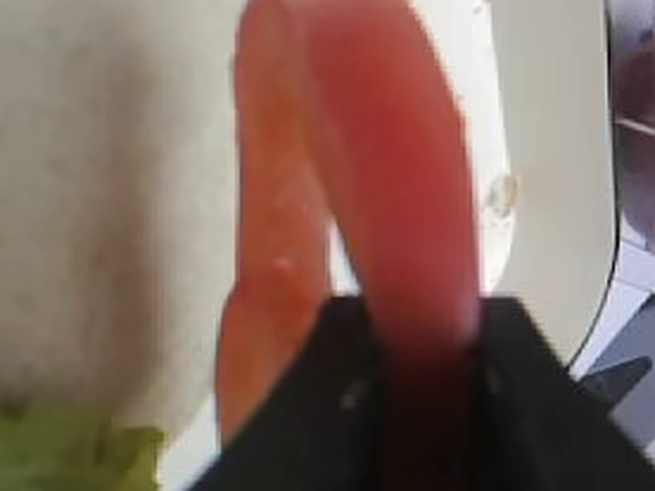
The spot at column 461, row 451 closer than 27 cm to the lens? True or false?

True.

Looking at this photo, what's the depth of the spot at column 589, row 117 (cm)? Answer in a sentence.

The spot at column 589, row 117 is at a depth of 25.1 cm.

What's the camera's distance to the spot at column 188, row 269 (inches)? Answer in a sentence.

The spot at column 188, row 269 lies at roughly 7.3 in from the camera.

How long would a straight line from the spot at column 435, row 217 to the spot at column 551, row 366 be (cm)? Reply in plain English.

Straight-line distance, the spot at column 435, row 217 to the spot at column 551, row 366: 1.9 cm.

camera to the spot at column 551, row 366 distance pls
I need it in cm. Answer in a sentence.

The distance from the camera to the spot at column 551, row 366 is 10.0 cm.

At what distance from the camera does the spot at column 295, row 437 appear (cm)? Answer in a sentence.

Seen from the camera, the spot at column 295, row 437 lies at a depth of 9.0 cm.

